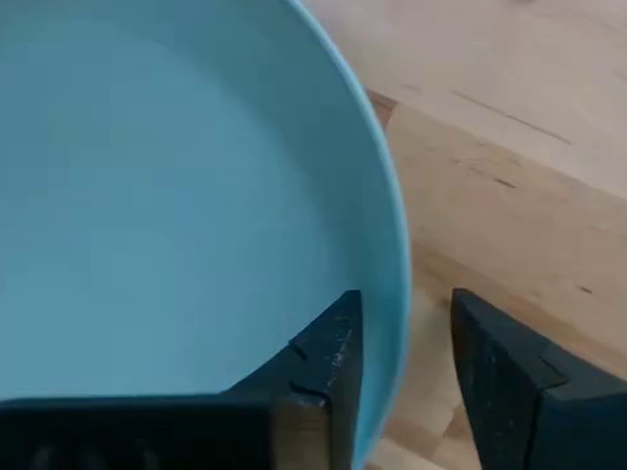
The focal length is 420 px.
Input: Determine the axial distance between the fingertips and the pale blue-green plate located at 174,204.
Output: 0.022 meters.
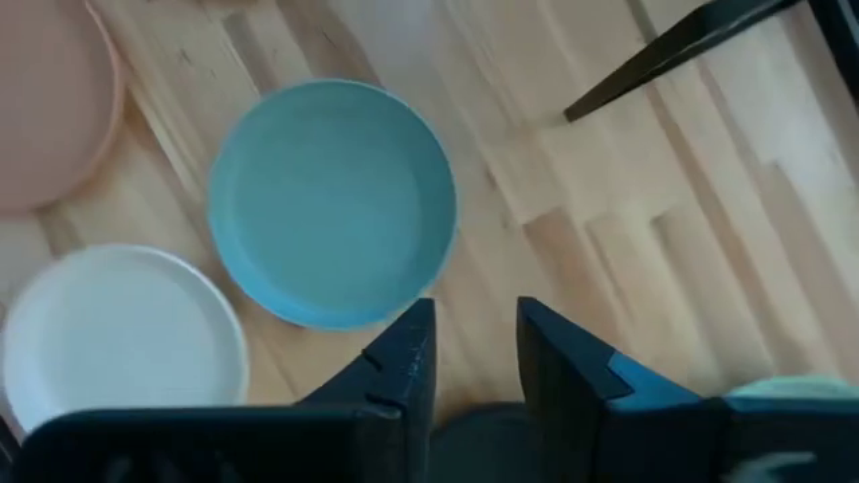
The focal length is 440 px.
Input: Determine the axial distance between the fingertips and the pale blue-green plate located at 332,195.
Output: 0.237 meters.
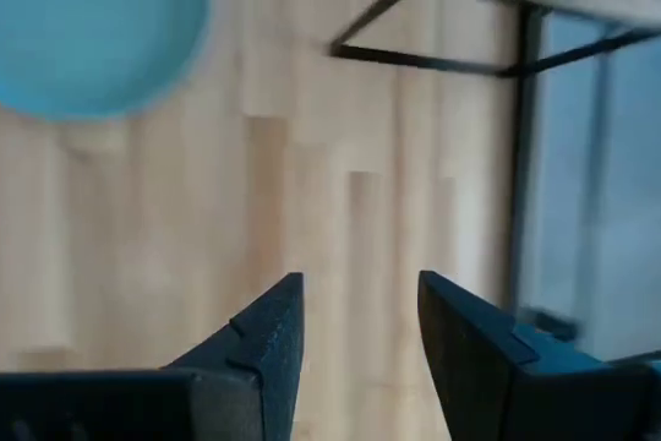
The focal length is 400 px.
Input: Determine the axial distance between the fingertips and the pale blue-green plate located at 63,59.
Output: 0.196 meters.
